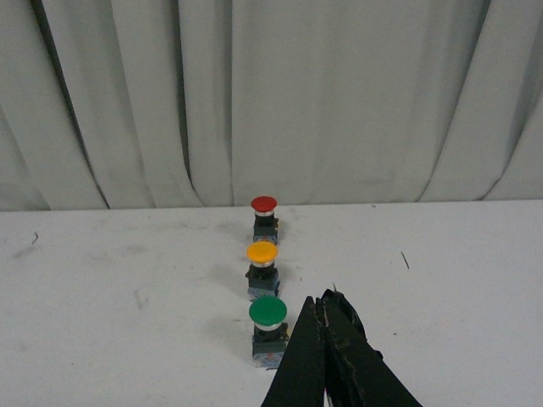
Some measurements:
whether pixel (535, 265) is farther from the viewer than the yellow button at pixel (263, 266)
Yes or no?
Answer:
yes
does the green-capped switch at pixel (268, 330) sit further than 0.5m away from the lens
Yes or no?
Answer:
no
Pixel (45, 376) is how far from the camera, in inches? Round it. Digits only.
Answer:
17
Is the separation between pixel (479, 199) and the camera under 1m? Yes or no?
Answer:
yes
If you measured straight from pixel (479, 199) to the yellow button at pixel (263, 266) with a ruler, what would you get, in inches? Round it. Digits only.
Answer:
18
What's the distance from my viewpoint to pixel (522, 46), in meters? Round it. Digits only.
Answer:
0.53
